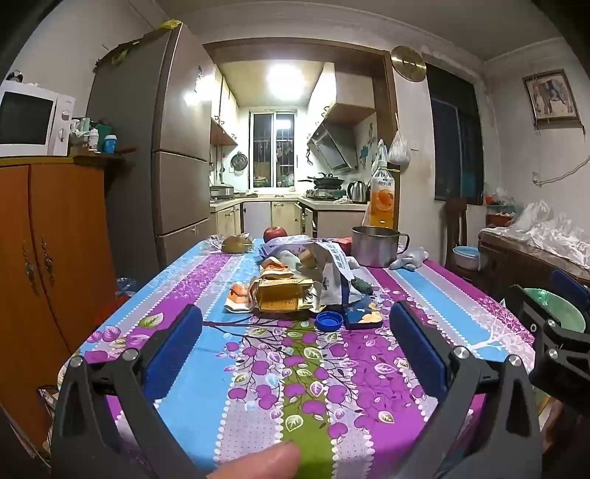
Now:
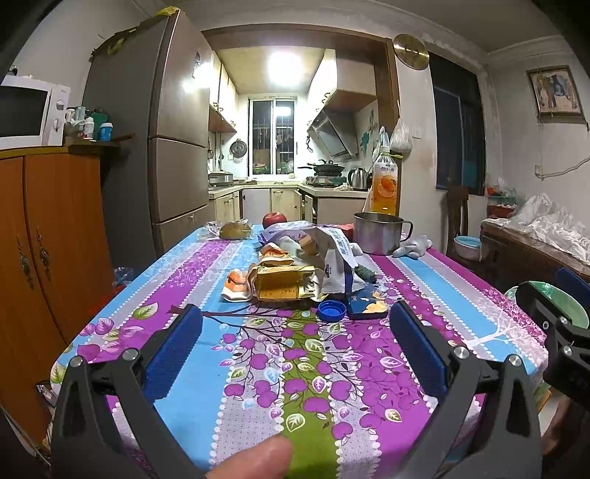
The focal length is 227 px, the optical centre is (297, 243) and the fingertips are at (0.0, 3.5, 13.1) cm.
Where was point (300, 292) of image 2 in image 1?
[299, 303]
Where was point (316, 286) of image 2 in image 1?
[314, 298]
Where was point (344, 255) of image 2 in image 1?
[340, 269]
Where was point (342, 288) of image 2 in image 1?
[339, 299]
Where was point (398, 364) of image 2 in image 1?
[392, 370]
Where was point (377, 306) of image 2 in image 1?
[372, 316]
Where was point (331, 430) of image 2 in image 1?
[327, 430]
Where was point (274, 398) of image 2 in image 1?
[275, 401]
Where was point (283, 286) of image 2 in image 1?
[283, 298]
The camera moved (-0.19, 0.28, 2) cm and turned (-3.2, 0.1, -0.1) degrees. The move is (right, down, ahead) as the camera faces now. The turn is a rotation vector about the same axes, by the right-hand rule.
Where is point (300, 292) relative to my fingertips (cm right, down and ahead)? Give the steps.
Match in image 1: (299, 303)
Lens distortion: small
Without the rotation = (299, 303) rotated by (3.2, -0.1, 0.1) degrees = (298, 290)
Parallax in x = 298 − 300 = -2 px, too small to triangulate
Depth ≈ 31.9 cm
Right of the camera = (x − centre x) × depth ÷ focal length = (300 − 297) × 31.9 ÷ 227 = 0.4 cm
Down from the camera = (y − centre y) × depth ÷ focal length = (292 − 243) × 31.9 ÷ 227 = 6.9 cm
Offset = (right, down, depth) − fingertips = (0.4, 6.9, 31.9) − (0.0, 3.5, 13.1) = (0.4, 3.4, 18.8) cm
Is that point where the fingertips would close? no
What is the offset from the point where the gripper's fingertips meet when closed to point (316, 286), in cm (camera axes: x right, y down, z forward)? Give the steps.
Match in image 1: (314, 298)
Lens distortion: small
Without the rotation = (314, 298) rotated by (3.2, -0.1, 0.1) degrees = (313, 285)
Parallax in x = 313 − 316 = -3 px, too small to triangulate
Depth ≈ 33.3 cm
Right of the camera ≈ 2.9 cm
Down from the camera ≈ 6.5 cm
Offset = (right, down, depth) − fingertips = (2.9, 6.5, 33.3) − (0.0, 3.5, 13.1) = (2.9, 3.0, 20.2) cm
Is that point where the fingertips would close? no
